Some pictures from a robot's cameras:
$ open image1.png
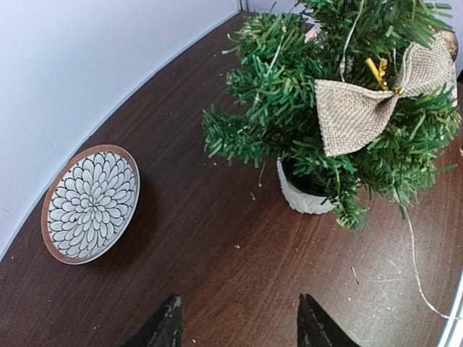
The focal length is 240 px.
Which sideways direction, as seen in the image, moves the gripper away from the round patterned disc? Right.
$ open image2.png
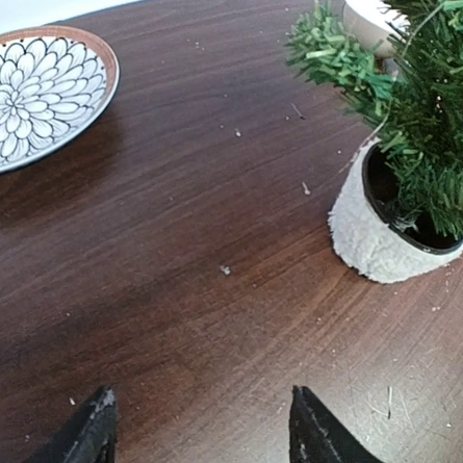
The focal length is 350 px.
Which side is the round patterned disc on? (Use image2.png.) Left.
